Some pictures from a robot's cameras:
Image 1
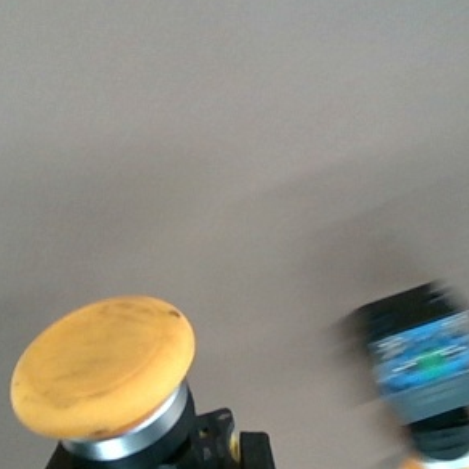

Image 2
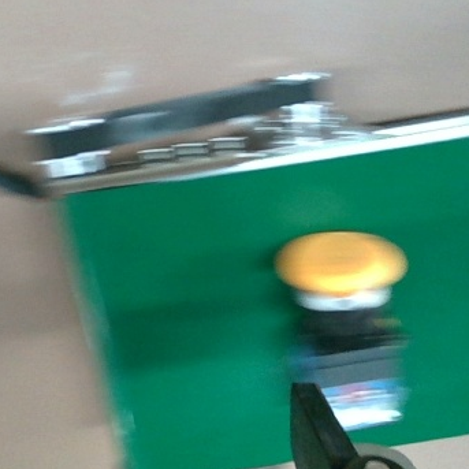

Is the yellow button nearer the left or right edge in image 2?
Right
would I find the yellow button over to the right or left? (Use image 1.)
Left
